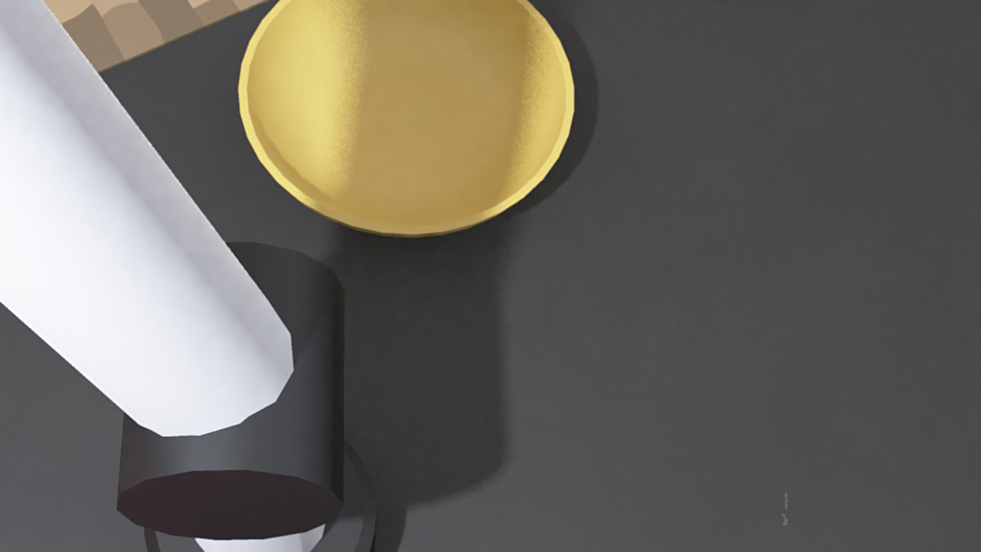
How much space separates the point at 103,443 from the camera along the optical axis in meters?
0.52

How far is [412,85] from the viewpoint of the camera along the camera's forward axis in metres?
0.59

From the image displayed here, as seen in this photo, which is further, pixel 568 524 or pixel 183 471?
pixel 568 524

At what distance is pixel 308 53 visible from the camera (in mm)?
581

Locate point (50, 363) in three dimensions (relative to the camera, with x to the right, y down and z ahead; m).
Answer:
(-0.159, 0.031, 0.527)

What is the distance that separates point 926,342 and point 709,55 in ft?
0.49

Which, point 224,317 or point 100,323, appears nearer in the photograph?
point 100,323

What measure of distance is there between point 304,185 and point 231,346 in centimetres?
22.4

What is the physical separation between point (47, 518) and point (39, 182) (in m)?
0.28

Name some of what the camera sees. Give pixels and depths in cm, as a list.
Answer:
- bowl (406, 108): 58.4 cm

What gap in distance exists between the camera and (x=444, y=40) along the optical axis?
0.59 metres

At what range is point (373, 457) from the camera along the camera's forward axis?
520mm

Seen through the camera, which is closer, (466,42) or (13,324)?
(13,324)

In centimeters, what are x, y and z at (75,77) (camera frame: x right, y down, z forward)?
(-7.3, -3.5, 25.7)

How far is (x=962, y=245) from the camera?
578 millimetres

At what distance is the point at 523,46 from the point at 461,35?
2.8cm

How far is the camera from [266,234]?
55.8 centimetres

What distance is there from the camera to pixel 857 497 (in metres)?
0.53
